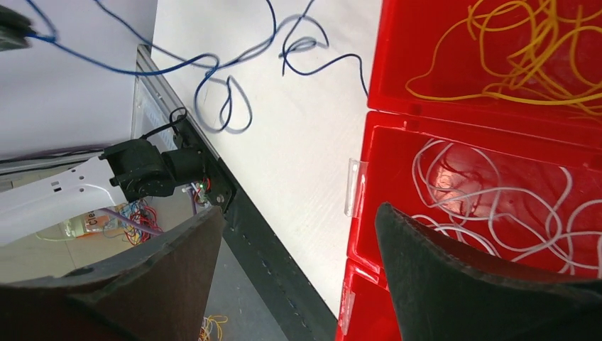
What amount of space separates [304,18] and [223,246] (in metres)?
0.41

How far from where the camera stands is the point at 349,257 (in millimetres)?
248

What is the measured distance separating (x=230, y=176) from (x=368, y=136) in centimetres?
33.5

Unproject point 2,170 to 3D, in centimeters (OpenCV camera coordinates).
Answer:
(-62.6, -0.5, 63.6)

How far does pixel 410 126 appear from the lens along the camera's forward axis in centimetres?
19.1

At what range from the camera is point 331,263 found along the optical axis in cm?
37.7

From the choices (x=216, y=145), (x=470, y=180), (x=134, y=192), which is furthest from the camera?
(x=216, y=145)

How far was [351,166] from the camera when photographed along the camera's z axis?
32.3cm

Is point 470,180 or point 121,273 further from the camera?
point 470,180

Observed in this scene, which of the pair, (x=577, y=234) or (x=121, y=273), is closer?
(x=121, y=273)

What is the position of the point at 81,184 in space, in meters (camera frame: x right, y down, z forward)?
(-0.304, 0.015, 0.419)

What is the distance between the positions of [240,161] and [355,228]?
27.6 centimetres

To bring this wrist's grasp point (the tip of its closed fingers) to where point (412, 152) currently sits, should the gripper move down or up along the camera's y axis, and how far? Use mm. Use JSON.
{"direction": "up", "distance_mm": 35}

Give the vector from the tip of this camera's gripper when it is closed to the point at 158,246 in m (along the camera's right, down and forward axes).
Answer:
(-0.042, 0.004, -0.057)

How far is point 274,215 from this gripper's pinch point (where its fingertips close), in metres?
0.30

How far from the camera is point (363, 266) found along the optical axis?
24.3 cm

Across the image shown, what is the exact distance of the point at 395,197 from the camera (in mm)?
258

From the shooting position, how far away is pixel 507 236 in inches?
9.14

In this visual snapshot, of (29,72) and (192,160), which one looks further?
(29,72)

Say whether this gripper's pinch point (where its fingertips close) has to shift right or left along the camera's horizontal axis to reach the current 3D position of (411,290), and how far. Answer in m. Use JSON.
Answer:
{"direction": "right", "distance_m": 0.039}

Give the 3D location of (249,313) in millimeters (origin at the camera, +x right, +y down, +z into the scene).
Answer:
(-95, 256, 557)

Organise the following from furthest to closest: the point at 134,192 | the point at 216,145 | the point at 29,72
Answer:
the point at 29,72 > the point at 216,145 > the point at 134,192

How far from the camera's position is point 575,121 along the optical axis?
139 mm

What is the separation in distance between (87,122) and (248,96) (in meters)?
0.51

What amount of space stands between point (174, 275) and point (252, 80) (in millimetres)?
352

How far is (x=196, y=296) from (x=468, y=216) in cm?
22.2

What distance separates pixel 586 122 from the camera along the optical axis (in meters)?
0.14
